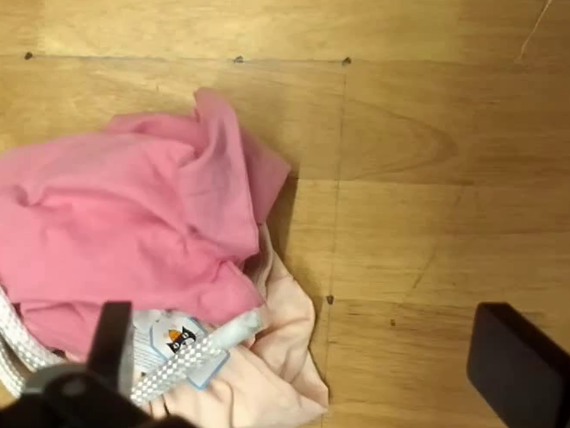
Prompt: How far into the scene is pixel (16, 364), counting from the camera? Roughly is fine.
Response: about 41 centimeters

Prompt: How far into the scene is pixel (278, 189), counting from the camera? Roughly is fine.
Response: about 39 centimeters

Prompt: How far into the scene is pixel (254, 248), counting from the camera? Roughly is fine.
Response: about 32 centimeters

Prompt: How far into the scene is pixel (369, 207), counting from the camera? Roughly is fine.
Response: about 42 centimeters

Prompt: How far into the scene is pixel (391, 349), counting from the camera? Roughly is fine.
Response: about 43 centimeters

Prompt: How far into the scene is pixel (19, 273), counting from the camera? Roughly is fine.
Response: about 33 centimeters

